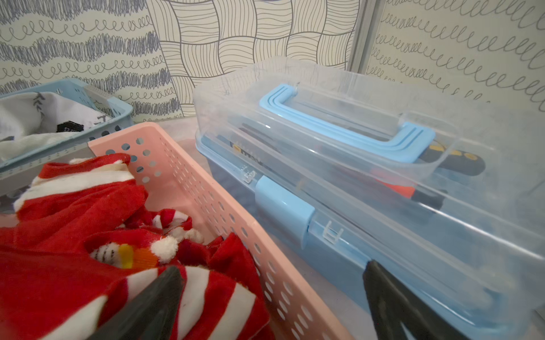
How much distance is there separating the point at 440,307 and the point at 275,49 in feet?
1.379

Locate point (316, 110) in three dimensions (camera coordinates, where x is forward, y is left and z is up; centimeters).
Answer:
(15.8, -3.9, 4.3)

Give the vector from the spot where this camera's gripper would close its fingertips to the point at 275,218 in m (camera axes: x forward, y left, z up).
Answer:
(0.053, -0.004, 0.013)

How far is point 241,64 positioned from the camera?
15.53 inches

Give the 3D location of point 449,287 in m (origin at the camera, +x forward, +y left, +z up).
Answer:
(0.094, -0.089, -0.056)

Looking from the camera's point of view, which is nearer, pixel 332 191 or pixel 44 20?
pixel 332 191

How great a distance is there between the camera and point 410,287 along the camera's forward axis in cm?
10.0

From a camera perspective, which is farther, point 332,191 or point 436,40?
point 436,40

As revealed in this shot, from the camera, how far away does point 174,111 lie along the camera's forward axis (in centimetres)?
42.5

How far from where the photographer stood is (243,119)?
6.82 inches

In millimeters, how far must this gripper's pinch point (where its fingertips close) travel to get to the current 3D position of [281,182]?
68

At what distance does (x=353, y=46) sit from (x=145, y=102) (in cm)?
46.0

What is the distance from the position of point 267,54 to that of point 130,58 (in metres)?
0.257

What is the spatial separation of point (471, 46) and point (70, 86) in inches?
23.85

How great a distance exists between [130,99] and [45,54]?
0.128 metres

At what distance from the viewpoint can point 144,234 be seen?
0.139 metres

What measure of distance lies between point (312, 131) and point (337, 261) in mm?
85

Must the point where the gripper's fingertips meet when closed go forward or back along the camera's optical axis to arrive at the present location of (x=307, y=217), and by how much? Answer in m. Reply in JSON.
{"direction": "forward", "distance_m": 0.032}

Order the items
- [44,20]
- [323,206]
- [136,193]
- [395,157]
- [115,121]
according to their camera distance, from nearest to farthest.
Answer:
1. [395,157]
2. [323,206]
3. [136,193]
4. [115,121]
5. [44,20]

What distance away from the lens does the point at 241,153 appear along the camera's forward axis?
7.02 inches

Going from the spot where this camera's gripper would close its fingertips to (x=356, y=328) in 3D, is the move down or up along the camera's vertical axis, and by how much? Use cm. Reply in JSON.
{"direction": "down", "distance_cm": 6.8}

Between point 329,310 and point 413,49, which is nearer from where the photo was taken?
point 329,310

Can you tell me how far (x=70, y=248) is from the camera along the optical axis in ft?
0.388

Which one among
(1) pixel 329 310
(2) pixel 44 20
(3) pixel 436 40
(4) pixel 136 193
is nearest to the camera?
(1) pixel 329 310

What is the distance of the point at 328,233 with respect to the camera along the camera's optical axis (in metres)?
0.123

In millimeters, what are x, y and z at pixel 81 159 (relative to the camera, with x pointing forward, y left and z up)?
(184, 182, 6)

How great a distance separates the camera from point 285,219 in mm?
139
